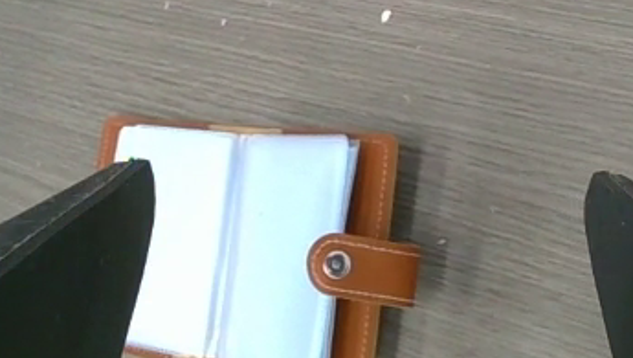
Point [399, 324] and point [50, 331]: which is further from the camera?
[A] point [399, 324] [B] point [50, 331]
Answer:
[A]
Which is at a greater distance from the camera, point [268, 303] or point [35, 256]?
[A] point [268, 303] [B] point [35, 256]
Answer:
[A]
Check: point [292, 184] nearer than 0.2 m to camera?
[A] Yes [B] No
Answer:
[B]
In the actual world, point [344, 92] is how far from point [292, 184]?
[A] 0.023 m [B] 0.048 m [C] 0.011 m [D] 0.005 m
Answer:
[B]
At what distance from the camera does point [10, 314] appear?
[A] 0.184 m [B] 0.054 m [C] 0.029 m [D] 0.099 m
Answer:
[D]
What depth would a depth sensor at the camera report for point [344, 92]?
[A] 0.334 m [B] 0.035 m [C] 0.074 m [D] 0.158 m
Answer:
[A]
